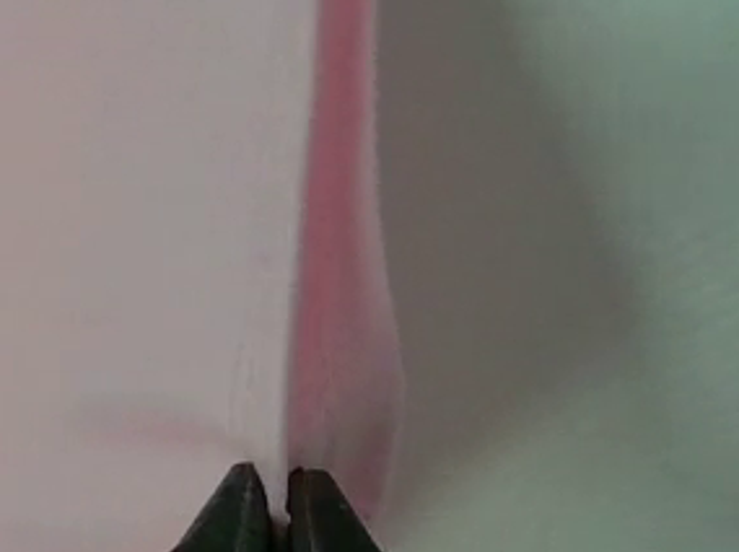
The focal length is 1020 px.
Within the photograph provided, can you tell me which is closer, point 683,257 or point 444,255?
point 683,257

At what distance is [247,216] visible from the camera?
0.29 meters

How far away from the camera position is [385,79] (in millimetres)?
284

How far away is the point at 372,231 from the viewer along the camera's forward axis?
281mm

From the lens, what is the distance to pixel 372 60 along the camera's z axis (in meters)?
0.29

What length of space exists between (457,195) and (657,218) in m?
0.05

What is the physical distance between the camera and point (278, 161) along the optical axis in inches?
11.54

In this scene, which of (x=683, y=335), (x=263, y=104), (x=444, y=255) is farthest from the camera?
(x=263, y=104)

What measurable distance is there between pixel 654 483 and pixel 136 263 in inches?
6.38

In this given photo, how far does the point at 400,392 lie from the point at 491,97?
81mm

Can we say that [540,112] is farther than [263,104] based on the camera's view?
No

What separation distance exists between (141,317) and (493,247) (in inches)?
4.33

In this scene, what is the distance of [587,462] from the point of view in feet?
0.84

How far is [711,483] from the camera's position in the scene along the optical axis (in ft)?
0.80

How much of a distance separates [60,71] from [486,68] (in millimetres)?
143

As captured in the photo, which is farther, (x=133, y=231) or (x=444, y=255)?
(x=133, y=231)

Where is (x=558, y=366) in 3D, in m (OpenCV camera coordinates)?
(0.047, 0.023, 0.259)

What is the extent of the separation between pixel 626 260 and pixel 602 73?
0.152 feet

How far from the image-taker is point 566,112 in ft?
0.86

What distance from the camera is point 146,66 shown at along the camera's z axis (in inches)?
12.43

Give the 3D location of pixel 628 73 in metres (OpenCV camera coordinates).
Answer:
(0.062, -0.048, 0.256)

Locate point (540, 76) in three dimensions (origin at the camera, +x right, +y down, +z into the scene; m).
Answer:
(0.043, -0.050, 0.266)

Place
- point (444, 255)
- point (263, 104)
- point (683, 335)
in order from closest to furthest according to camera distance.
point (683, 335) → point (444, 255) → point (263, 104)
